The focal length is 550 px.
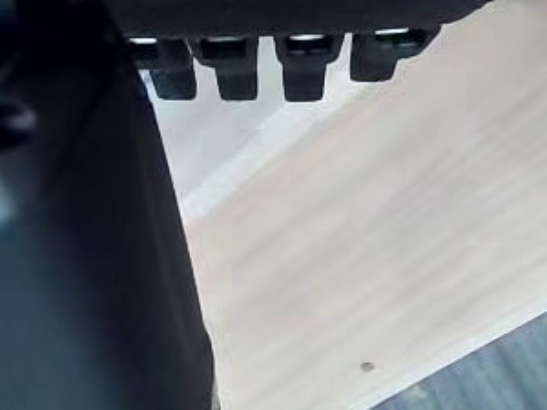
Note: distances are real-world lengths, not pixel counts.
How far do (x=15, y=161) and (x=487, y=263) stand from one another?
0.57 metres

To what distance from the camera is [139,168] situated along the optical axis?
0.06m

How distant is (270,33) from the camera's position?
0.08 m

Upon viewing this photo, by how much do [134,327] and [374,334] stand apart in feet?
1.87

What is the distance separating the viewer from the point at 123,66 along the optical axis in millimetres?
63

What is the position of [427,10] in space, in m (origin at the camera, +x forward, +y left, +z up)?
(0.076, -0.021, 0.027)

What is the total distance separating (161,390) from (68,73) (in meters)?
0.04

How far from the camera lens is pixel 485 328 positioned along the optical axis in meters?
0.56

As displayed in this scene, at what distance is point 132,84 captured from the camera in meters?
0.07

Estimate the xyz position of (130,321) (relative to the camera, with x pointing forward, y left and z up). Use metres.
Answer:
(0.061, 0.016, -0.013)

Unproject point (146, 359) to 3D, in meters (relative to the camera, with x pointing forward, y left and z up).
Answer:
(0.065, 0.015, -0.018)

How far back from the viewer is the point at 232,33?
0.263 feet

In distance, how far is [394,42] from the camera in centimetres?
11.1

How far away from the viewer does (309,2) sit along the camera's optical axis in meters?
0.07

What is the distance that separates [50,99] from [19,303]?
20 mm

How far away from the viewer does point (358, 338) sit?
61.2cm
